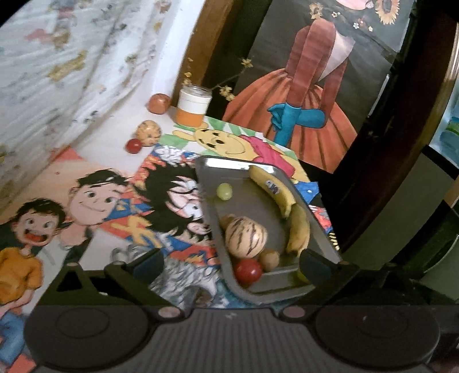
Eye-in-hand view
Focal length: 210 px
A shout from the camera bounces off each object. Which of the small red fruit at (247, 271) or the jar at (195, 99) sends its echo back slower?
the jar
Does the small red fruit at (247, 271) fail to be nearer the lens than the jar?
no
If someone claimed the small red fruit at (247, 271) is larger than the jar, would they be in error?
yes
